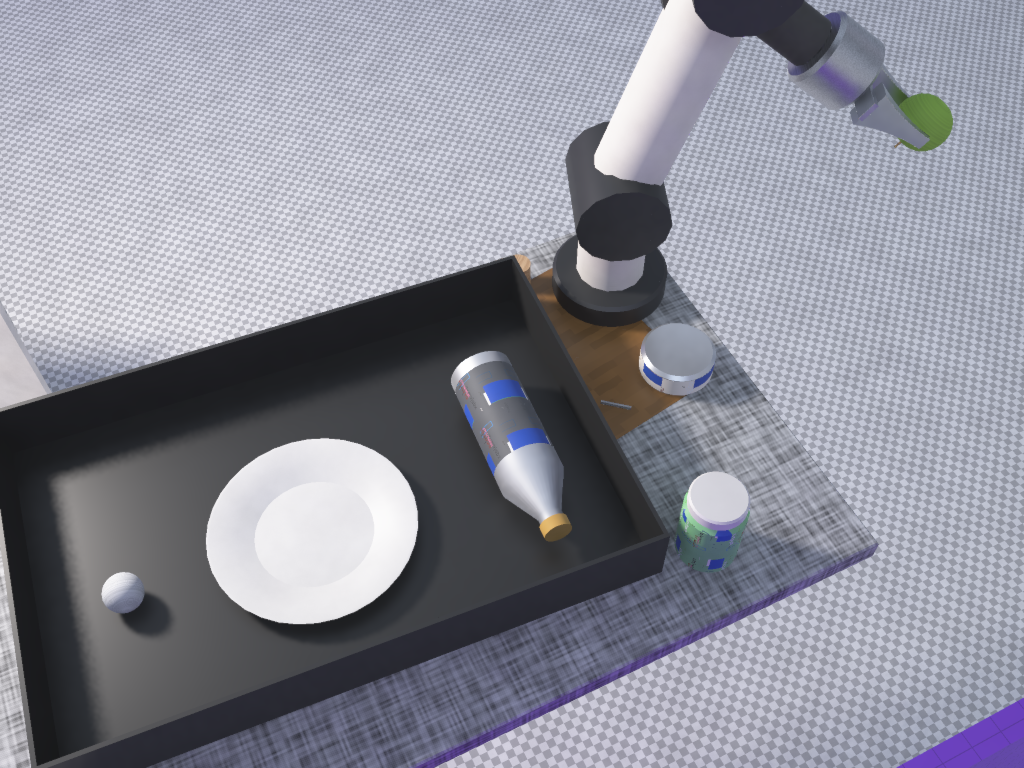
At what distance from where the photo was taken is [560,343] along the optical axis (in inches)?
47.14

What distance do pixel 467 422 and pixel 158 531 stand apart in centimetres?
34.7

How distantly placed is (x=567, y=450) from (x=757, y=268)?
148.7 centimetres

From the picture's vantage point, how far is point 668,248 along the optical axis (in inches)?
102.07

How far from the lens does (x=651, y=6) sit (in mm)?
3169

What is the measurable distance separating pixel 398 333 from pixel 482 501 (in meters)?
0.251

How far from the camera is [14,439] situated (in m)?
1.185

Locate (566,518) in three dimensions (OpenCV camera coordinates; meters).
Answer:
(0.055, 0.135, 1.098)

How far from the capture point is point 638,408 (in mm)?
1237

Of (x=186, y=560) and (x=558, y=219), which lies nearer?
(x=186, y=560)

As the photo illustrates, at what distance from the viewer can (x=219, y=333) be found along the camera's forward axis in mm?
2442

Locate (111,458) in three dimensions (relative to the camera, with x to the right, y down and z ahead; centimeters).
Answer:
(-43.7, 8.1, 119.6)

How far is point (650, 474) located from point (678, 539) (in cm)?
10.1

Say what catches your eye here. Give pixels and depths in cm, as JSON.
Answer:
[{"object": "can", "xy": [677, 359], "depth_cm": 123.4}, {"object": "plate", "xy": [312, 531], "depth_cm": 113.6}]

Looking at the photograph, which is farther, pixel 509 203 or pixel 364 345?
pixel 509 203

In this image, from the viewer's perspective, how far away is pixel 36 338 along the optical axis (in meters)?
2.436

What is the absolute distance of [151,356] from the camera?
240.4 centimetres

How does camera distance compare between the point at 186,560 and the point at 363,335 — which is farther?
the point at 363,335
